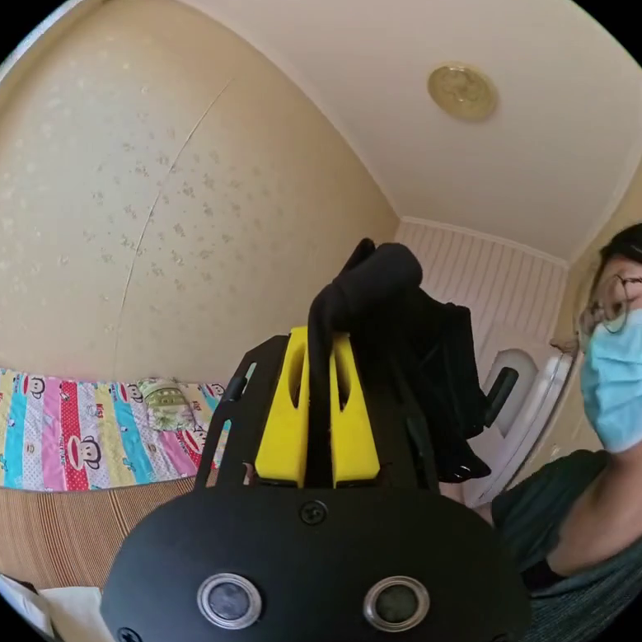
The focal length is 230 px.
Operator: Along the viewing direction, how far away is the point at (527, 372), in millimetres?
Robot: roughly 2305 millimetres
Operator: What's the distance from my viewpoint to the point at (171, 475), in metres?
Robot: roughly 0.905 metres
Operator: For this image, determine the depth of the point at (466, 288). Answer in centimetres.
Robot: roughly 281.6 centimetres
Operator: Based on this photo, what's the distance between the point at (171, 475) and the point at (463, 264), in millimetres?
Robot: roughly 3758 millimetres
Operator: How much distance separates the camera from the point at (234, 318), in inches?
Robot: roughly 76.3 inches
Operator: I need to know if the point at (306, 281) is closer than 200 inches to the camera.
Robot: yes
